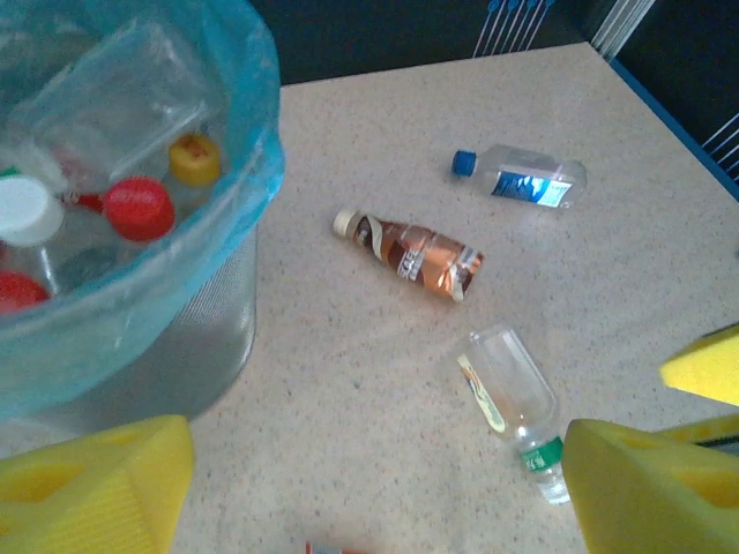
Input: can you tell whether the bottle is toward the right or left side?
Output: right
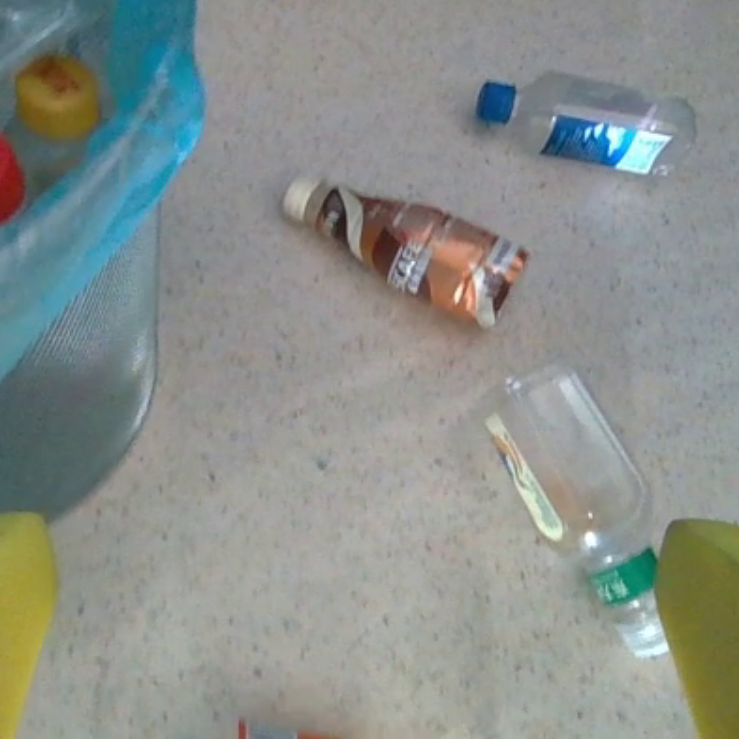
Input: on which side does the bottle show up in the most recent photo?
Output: right
